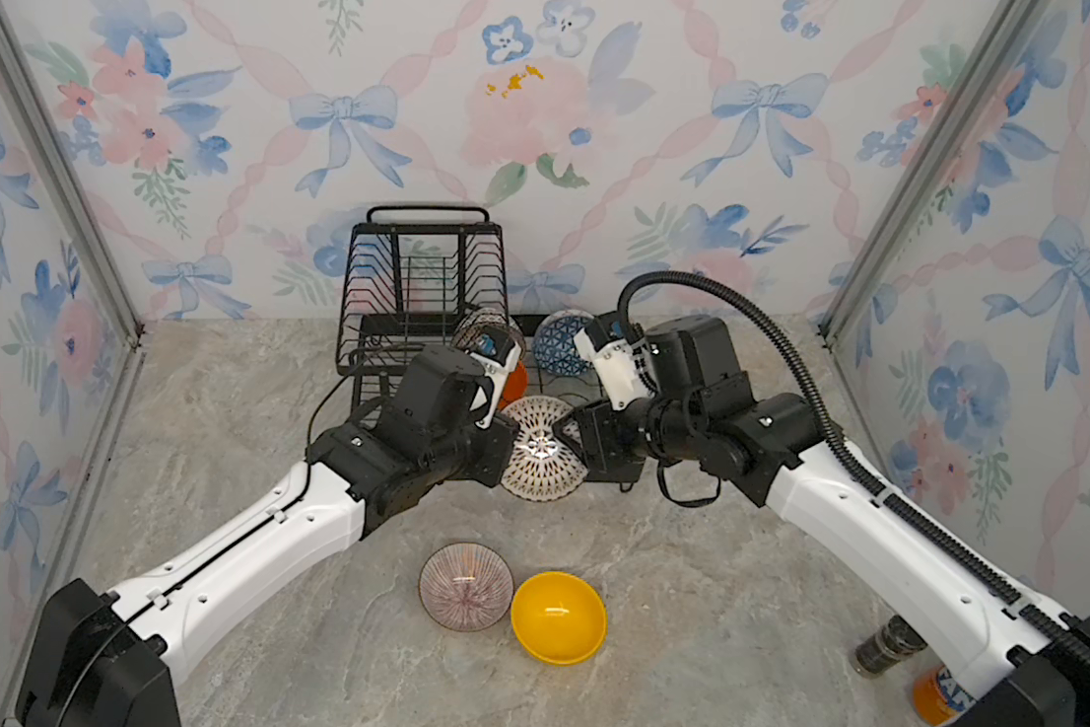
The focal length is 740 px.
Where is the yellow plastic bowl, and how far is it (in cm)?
(560, 617), 87.9 cm
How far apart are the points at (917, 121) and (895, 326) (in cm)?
30.2
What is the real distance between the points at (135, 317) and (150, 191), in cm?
25.0
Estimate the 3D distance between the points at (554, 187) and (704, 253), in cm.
27.6
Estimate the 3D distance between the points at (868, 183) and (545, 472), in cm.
68.3
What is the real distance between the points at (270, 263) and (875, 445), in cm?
98.9
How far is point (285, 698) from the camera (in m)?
0.851
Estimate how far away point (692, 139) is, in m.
1.016
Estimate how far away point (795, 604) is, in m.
0.928
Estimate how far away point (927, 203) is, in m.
1.043
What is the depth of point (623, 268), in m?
1.183
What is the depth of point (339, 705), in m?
0.848
